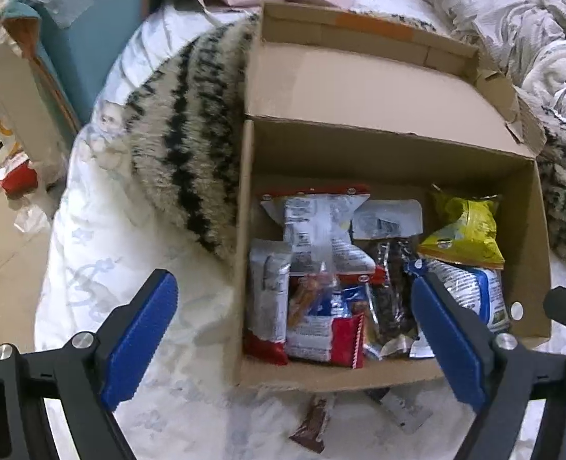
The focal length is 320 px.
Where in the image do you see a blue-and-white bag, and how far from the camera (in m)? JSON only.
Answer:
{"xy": [467, 286], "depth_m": 0.247}

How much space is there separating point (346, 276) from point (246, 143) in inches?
5.11

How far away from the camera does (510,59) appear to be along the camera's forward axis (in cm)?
51.7

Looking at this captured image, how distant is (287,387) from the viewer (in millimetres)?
184

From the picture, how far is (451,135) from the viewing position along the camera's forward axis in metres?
0.231

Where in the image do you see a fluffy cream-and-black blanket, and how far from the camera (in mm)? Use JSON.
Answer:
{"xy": [188, 126], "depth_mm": 284}

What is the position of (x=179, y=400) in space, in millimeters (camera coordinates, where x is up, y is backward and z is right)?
(-152, -240, -90)

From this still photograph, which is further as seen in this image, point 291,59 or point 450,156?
point 291,59

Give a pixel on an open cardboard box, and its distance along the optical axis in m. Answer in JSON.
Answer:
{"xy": [395, 162], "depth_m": 0.271}

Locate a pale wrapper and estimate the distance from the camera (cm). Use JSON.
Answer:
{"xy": [405, 407], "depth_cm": 25.0}

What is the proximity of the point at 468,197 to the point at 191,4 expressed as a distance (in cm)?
78.7

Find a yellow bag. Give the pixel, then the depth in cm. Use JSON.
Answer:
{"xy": [467, 234], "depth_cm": 25.6}

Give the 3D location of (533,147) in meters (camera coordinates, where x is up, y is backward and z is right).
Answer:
(0.076, -0.244, 0.259)

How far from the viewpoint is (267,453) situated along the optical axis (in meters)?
0.226

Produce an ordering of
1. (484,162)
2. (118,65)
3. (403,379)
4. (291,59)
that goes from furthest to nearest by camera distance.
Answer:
(118,65)
(291,59)
(484,162)
(403,379)

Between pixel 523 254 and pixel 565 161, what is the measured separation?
0.176 meters

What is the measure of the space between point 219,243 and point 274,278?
0.255ft

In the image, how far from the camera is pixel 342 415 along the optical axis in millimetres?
249

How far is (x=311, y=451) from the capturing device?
229 mm

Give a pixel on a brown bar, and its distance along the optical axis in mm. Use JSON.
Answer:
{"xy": [312, 420], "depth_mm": 237}

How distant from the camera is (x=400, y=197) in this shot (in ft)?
1.059

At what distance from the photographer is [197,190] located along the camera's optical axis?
276 mm

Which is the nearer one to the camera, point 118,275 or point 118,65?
point 118,275
